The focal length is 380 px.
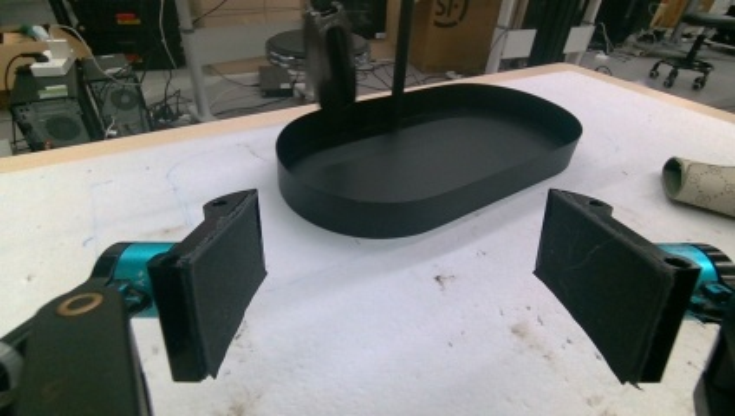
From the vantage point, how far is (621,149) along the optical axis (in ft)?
1.25

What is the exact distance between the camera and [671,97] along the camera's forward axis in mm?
540

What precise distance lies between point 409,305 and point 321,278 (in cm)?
5.4

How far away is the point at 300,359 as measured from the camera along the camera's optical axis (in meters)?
0.18

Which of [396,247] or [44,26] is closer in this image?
[396,247]

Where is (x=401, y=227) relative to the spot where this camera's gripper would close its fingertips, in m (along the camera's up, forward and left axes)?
(-0.006, 0.136, -0.013)

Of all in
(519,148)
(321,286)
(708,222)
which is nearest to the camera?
(321,286)

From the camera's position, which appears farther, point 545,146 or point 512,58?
point 512,58

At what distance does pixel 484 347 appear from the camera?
191 mm

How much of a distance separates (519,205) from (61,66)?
59.77 inches

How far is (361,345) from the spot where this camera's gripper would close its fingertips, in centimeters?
9.7

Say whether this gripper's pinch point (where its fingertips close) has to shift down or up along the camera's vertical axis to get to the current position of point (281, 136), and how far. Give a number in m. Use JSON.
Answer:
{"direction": "up", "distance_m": 0.064}

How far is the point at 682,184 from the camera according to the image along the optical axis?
0.970 feet

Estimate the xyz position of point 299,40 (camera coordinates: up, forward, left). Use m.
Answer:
(0.501, 1.123, 0.206)

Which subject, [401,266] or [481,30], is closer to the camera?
[401,266]

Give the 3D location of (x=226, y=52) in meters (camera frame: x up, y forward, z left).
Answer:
(0.678, 1.633, 0.617)

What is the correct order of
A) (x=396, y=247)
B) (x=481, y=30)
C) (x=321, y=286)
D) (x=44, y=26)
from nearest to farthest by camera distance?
(x=321, y=286) < (x=396, y=247) < (x=44, y=26) < (x=481, y=30)

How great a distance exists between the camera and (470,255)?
245mm

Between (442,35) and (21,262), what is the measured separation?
2.62m

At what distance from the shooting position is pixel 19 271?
0.704ft

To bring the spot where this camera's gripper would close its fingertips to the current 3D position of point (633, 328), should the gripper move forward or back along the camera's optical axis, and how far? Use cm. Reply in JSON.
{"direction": "back", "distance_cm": 4.1}

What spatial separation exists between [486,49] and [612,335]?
2.81m

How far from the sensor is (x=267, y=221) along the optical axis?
262 millimetres

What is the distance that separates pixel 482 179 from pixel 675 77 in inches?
139.31

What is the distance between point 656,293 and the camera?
6.7cm

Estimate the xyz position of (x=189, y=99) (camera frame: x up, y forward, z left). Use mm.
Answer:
(543, 1872, 890)

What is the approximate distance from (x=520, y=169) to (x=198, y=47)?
5.367ft
